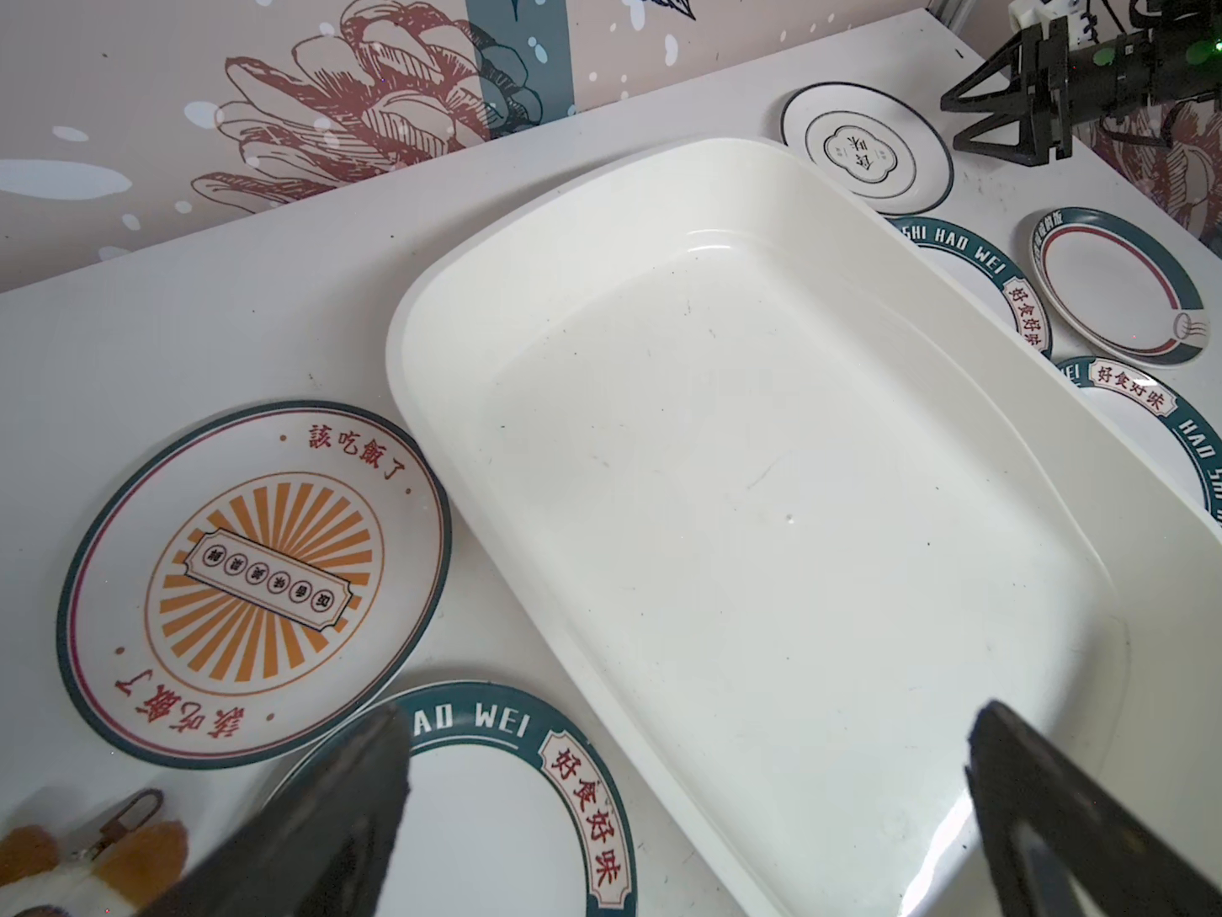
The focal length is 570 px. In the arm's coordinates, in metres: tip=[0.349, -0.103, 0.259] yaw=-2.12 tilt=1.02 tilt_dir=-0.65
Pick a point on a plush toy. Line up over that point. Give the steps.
Plush toy: pixel (116, 877)
Spot straight below the gripper: (611, 762)
Gap right in the image ≈ -0.198 m
Gap up in the image ≈ -0.035 m
Image right, in the arm's axes = (cos(yaw), sin(yaw)) = (cos(-2.12), sin(-2.12)) = (-0.522, -0.853)
Image up, in the arm's axes = (-sin(yaw), cos(yaw)) = (0.853, -0.522)
Move = gap right × image right + gap up × image up = -0.198 × (-0.522, -0.853) + (-0.035) × (0.853, -0.522) = (0.074, 0.187) m
New position = tip + move = (0.349, -0.103) + (0.074, 0.187) = (0.423, 0.084) m
Length of the move = √(0.074² + 0.187²) = 0.201 m
Lined up to begin with (within 0.02 m)? 0.201 ≥ 0.02, so no
